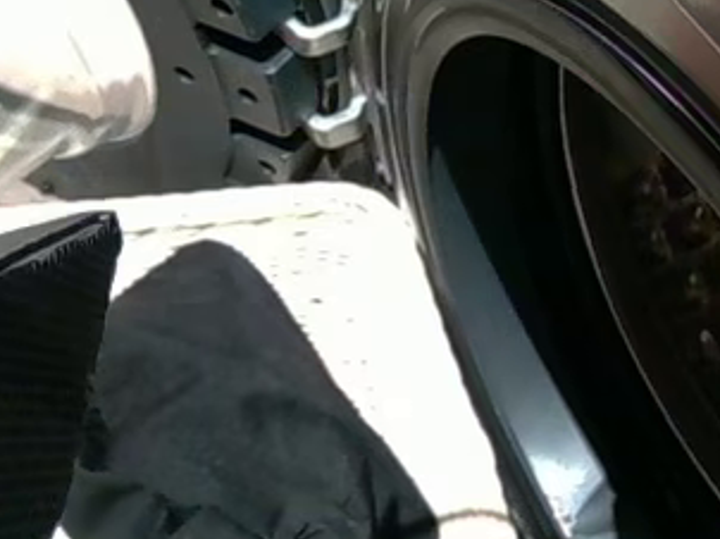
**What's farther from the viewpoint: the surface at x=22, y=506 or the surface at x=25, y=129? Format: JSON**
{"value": "surface at x=25, y=129"}

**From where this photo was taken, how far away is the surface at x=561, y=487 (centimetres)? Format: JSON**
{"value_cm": 46.0}

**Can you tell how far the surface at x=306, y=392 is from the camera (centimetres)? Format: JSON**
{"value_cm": 41.9}

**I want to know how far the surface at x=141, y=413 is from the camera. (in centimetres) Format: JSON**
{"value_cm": 40.7}

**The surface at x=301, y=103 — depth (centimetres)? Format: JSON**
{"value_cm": 42.7}

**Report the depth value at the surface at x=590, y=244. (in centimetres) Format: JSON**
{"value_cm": 47.2}

